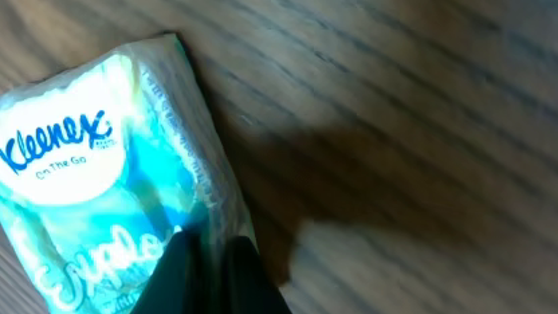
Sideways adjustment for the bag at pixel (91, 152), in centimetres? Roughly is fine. 3 left
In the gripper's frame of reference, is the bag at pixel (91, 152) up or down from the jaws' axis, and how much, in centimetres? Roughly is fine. 2 up
